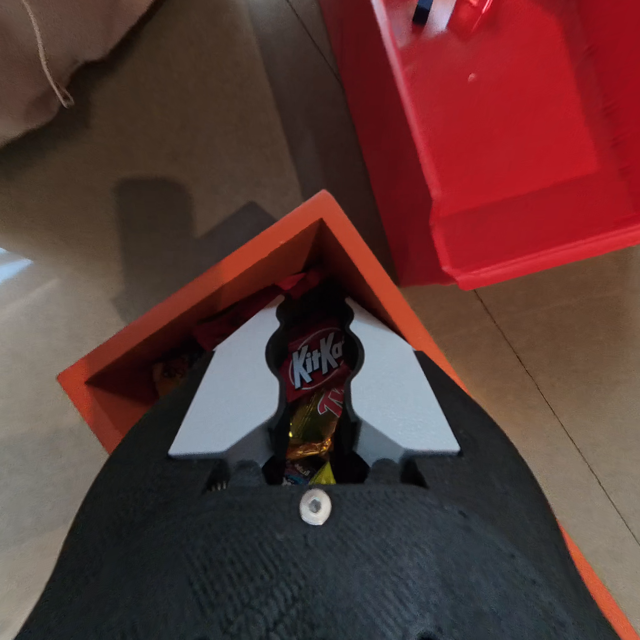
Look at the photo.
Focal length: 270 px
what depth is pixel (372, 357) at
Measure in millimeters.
92 mm
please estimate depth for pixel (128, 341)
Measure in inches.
4.0 in
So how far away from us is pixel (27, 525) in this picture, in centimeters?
19.9 cm
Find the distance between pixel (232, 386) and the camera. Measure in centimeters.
8.1 cm
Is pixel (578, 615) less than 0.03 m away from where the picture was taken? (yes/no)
No
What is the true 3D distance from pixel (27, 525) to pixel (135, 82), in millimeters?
341 mm
